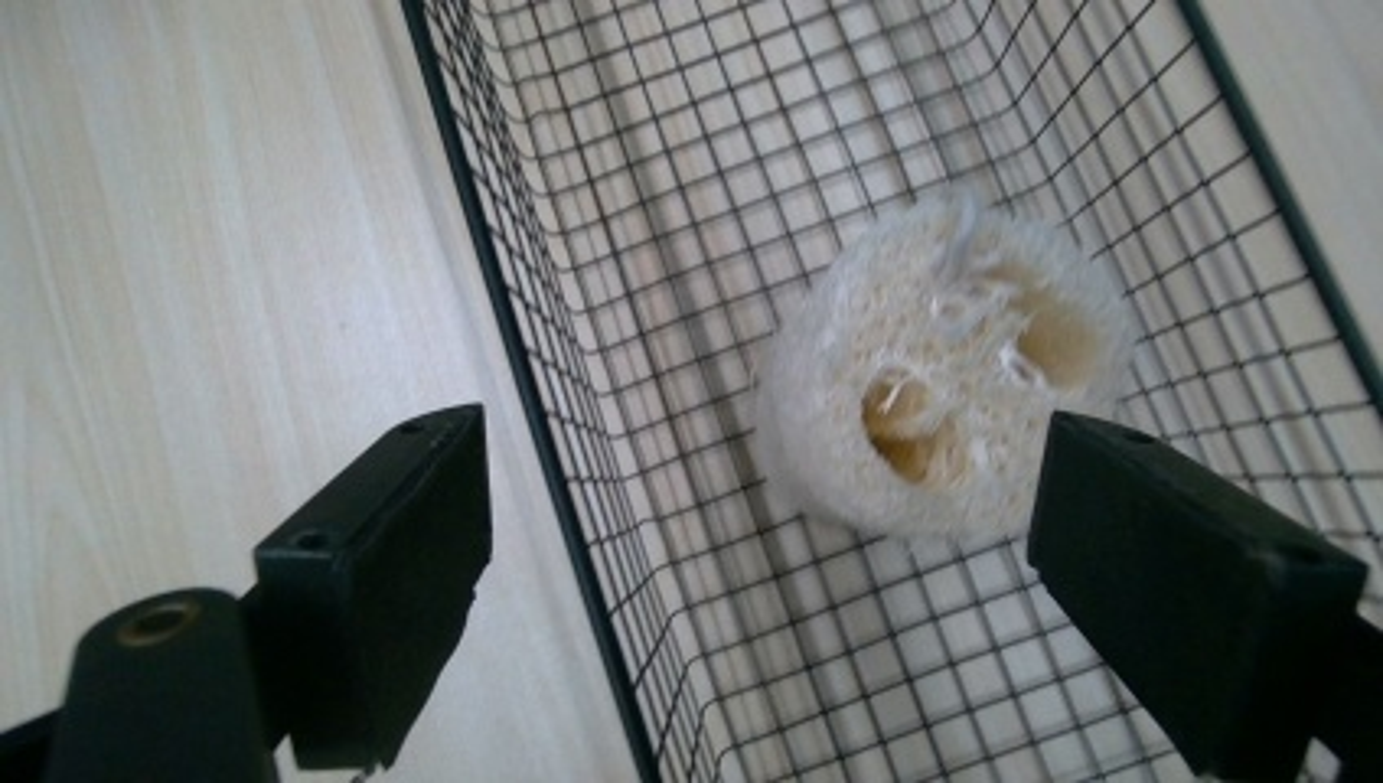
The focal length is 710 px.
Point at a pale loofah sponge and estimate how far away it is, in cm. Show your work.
Location: (957, 334)
Opposite edges: (835, 519), (1047, 229)
Size in pixels = √((1047 - 835)² + (519 - 229)²) = 359 px
Real size ≈ 6.3 cm
Distance = focal length × real size / size in pixels = 710 × 6.3 / 359 = 12.5 cm
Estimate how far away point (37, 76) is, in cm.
24.1
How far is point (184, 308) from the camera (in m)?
0.23
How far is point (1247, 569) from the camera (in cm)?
6.2
